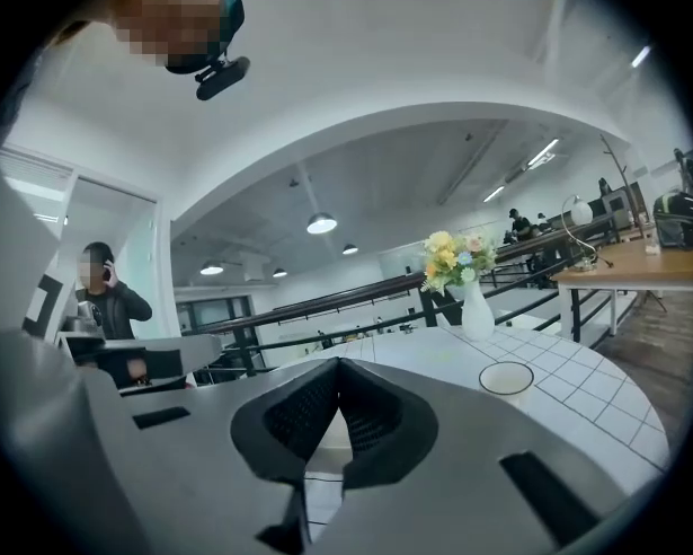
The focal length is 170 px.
The estimated depth of the surface at x=376, y=157 from the camera is 292 centimeters.
Between the surface at x=454, y=362 and the surface at x=292, y=351, the lens is nearest to the surface at x=454, y=362.
The picture puts the surface at x=206, y=144 at a depth of 129 centimeters.
From where the picture was taken, the surface at x=293, y=334 is about 604 centimeters away.
The distance between the lens and the surface at x=478, y=377 is 29 centimeters.
From the lens, the surface at x=389, y=157 is about 297 centimeters away.
A string stretched from the surface at x=292, y=351 to the surface at x=293, y=334 would measure 85 centimeters.
